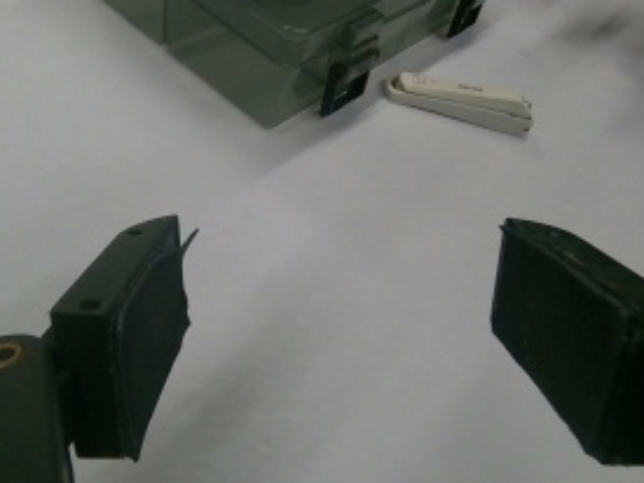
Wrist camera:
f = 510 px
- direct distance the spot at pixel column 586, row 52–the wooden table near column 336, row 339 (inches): no wooden table in this image
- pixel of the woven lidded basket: not found
- the spot at pixel column 460, row 101 to the spot at pixel column 593, row 305 dist (inches): 7
- which farther the spot at pixel column 333, row 186 or the spot at pixel column 207, row 287: spot at pixel column 333, row 186
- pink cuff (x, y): no pink cuff in this image
